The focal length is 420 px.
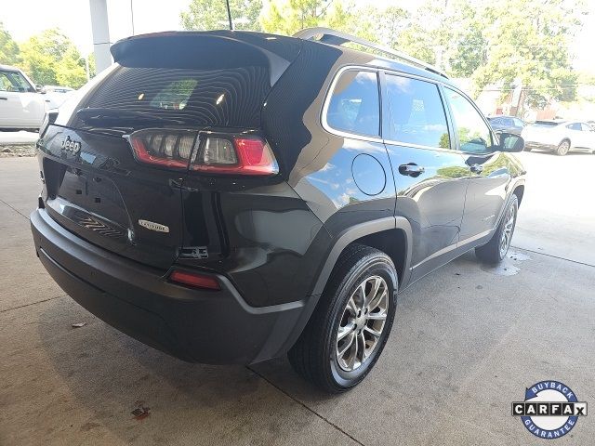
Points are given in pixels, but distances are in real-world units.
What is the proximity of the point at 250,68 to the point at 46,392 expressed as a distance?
1.86 metres

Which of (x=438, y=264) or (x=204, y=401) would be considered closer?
(x=204, y=401)

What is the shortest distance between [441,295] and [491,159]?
1.24 m

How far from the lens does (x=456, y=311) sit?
3303 mm

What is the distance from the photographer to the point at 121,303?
1752 mm

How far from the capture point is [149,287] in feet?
5.40

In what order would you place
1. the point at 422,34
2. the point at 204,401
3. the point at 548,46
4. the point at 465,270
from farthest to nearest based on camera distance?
the point at 422,34 > the point at 548,46 > the point at 465,270 > the point at 204,401

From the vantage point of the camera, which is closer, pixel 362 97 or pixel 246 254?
pixel 246 254

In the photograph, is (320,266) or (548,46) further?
(548,46)

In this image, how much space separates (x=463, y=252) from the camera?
142 inches

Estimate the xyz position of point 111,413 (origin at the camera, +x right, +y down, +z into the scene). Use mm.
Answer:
(-883, 901, 2000)

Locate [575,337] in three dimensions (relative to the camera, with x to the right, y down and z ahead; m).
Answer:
(2.00, 0.82, 3.03)

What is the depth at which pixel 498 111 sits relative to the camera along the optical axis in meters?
39.3

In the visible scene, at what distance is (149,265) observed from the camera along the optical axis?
1709 mm

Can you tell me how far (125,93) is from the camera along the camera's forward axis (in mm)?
2049

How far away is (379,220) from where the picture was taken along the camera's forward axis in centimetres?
219

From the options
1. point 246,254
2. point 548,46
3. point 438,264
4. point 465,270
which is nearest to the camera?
point 246,254

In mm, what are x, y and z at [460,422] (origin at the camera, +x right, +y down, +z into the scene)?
(818, 1000, 2117)

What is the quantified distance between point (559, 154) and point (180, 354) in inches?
759

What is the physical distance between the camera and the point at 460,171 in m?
3.04

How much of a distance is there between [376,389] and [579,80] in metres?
41.7

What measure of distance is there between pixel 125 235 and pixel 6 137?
1098 cm

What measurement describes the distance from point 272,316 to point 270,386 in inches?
29.0
